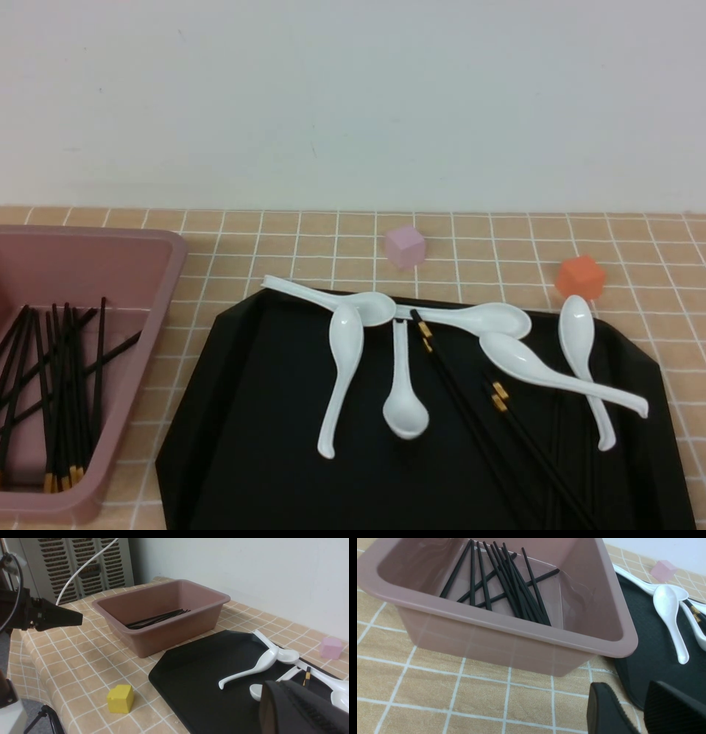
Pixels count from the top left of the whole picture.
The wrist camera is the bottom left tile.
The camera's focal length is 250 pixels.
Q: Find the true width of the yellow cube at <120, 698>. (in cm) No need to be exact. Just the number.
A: 5
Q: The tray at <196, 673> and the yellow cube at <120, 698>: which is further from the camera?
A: tray
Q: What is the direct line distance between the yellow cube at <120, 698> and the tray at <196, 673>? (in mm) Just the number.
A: 170
